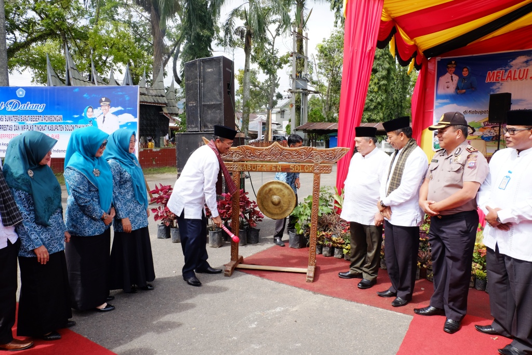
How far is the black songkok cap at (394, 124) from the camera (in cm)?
327.0
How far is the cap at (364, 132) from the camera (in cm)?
376.0
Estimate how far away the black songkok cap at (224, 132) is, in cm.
380.0
